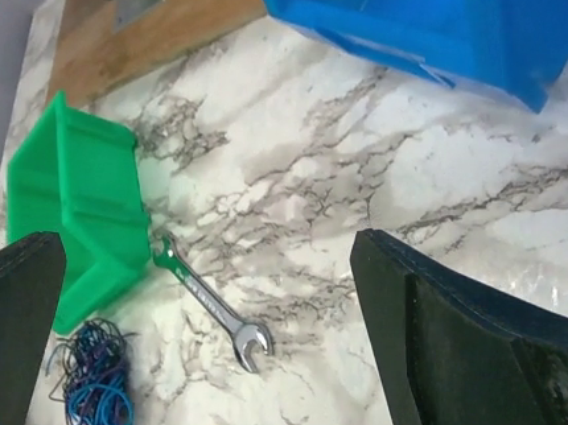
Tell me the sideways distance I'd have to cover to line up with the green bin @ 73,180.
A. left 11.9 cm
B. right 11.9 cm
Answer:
A. left 11.9 cm
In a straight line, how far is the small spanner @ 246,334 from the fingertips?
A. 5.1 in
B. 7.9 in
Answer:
B. 7.9 in
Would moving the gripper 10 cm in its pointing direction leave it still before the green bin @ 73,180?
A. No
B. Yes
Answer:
B. Yes
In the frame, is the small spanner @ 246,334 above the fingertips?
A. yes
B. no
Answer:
B. no
